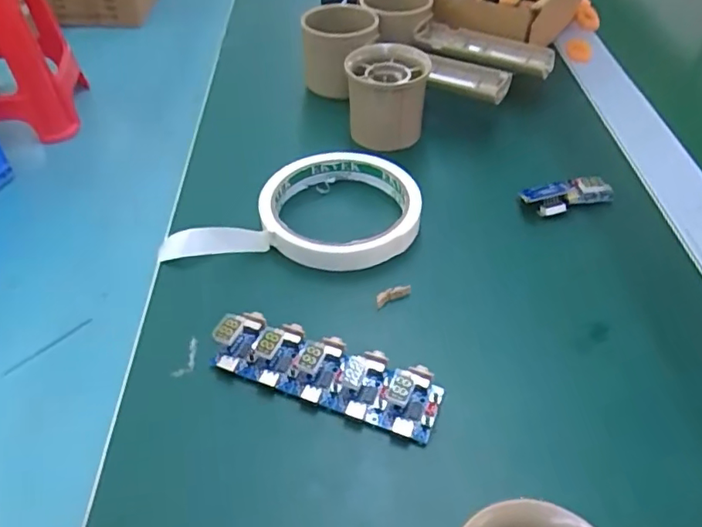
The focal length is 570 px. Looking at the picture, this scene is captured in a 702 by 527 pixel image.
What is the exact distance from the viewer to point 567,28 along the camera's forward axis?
0.52 meters

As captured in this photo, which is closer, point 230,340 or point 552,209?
point 230,340

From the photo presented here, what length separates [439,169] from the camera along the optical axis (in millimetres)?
391

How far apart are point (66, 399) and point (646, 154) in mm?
1158

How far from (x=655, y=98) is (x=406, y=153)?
4.261 ft

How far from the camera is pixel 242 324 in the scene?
0.28 meters

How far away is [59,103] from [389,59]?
1.32 meters

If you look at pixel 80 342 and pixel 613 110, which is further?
pixel 80 342

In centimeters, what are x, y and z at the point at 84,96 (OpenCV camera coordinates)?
(-78.7, -49.1, 169.3)

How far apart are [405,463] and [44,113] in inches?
59.79

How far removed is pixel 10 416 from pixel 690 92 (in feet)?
5.41

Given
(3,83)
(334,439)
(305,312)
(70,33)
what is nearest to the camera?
(334,439)

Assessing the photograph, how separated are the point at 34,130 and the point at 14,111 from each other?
62 millimetres

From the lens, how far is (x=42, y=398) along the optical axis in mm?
1154

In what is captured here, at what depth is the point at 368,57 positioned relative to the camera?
397 mm

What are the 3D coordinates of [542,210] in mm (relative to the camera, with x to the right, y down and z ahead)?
(116, -32, 347)

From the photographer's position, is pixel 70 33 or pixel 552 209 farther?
pixel 70 33

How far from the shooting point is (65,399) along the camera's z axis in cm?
116.9

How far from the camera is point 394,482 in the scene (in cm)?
23.7

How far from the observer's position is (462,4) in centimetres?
48.0

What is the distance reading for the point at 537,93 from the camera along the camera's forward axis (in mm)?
442

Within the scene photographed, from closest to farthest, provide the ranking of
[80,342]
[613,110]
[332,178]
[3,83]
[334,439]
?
[334,439]
[332,178]
[613,110]
[80,342]
[3,83]

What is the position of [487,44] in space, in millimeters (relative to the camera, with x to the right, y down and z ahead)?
(107, -172, 450)
